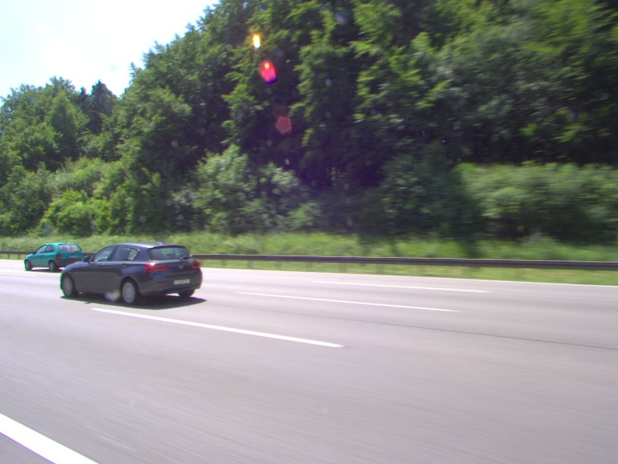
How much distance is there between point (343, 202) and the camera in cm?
2684

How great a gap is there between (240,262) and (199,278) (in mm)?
17990

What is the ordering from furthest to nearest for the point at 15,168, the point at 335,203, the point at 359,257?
the point at 15,168
the point at 335,203
the point at 359,257

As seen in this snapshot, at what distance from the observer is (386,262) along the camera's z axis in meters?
18.6

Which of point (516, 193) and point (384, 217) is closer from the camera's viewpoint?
point (516, 193)

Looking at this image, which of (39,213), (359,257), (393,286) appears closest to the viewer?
(393,286)

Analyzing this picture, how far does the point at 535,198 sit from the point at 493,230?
2.50 m

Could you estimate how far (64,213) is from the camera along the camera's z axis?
44.3 meters

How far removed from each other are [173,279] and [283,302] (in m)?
2.61

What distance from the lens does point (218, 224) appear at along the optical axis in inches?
1252

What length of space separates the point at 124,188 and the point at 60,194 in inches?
697

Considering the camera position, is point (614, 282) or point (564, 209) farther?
point (564, 209)

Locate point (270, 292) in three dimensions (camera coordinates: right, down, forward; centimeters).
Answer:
(-113, 168, 1175)

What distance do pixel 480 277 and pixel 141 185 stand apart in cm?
3779

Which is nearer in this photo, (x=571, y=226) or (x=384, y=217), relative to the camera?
(x=571, y=226)

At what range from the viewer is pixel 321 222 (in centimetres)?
2717

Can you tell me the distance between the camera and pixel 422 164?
2765 cm

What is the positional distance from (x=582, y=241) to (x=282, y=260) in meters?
15.0

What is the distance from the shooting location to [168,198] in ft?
121

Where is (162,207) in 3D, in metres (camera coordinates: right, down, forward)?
(-12.89, -2.04, 35.75)

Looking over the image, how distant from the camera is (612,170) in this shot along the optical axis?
22.2m

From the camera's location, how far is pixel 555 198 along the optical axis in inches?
772

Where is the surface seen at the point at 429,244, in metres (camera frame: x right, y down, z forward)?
(6.46, 0.65, 21.53)
